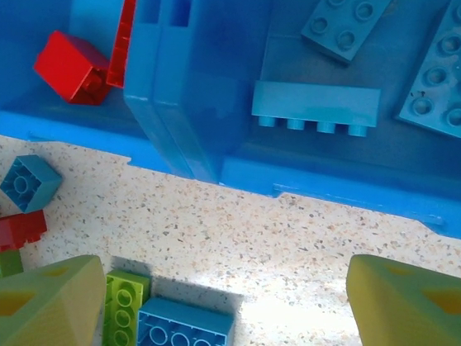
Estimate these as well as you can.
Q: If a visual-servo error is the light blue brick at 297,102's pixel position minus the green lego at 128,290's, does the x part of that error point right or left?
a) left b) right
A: b)
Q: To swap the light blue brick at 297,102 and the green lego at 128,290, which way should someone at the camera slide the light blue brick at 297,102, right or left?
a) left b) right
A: a)
